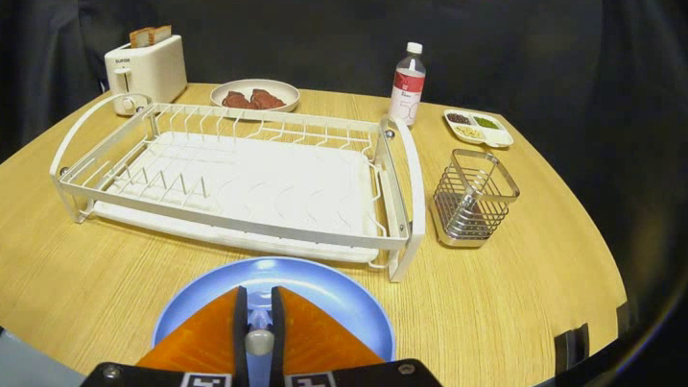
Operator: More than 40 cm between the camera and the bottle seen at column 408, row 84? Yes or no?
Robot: yes
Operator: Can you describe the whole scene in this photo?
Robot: A gripper with orange fingers reaches over a round table with a wood-grain top, set against a dark backdrop. A dish rack stands in the middle, with a blue plate or shallow bowl in front of it. Around the rack are a toaster holding bread, a dish of reddish-brown food, a bottle, a small divided dish and a metal mesh holder.
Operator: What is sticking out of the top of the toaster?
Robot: Slices of bread
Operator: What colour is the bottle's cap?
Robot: White
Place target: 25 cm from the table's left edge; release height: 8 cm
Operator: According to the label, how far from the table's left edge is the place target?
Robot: The place target is 25 cm from the table's left edge.
